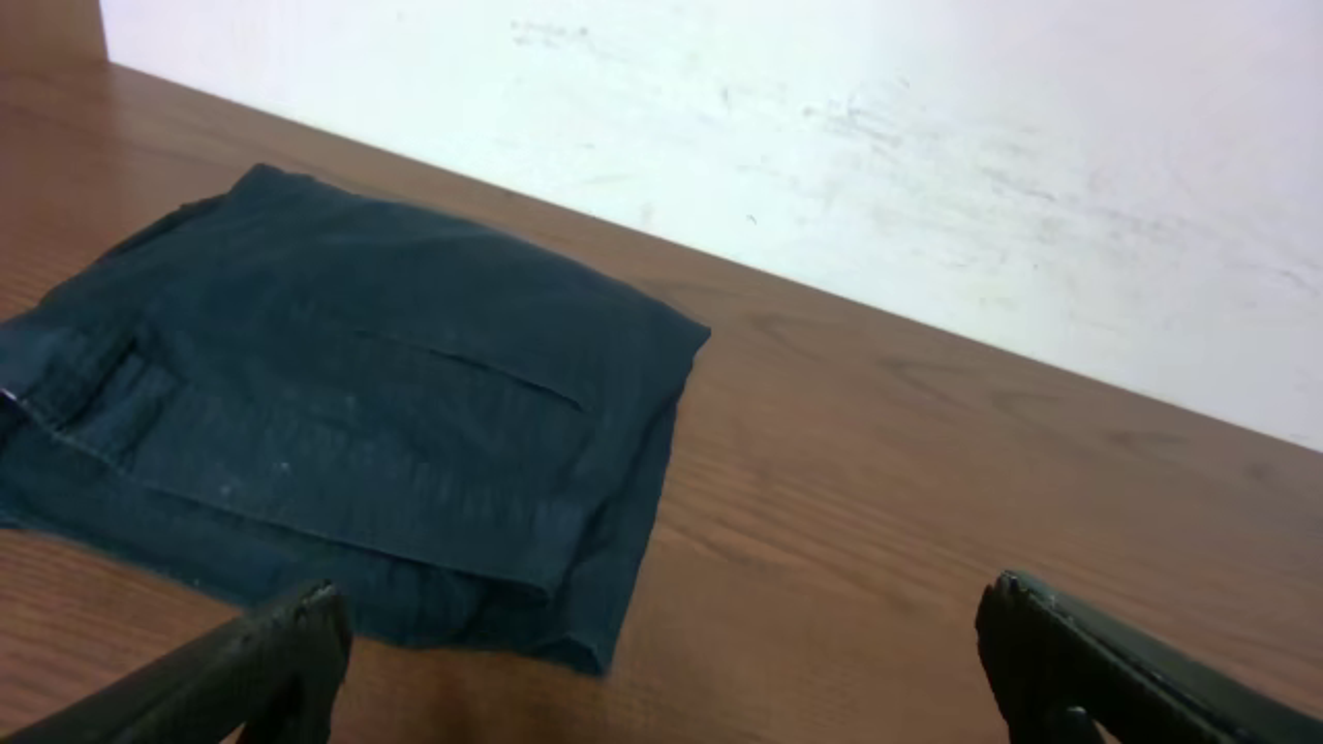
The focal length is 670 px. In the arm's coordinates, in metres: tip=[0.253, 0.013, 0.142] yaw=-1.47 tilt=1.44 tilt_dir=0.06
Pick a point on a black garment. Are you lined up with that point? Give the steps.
Black garment: at (342, 393)
Spot straight below the gripper: below the image
Offset right in the image ~ -0.102 m
Offset up in the image ~ 0.160 m
Image right, in the arm's axes = (cos(yaw), sin(yaw)) = (cos(-1.47), sin(-1.47)) = (0.101, -0.995)
Image up, in the arm's axes = (-sin(yaw), cos(yaw)) = (0.995, 0.101)
Move = offset right * image right + offset up * image up = -0.102 * (0.101, -0.995) + 0.160 * (0.995, 0.101) = (0.149, 0.118) m
Target = tip + move = (0.253, 0.013) + (0.149, 0.118) = (0.402, 0.131) m
Distance to move = sqrt(0.149**2 + 0.118**2) = 0.190 m
Lined up (within 0.02 m)? 0.190 >= 0.02, so no
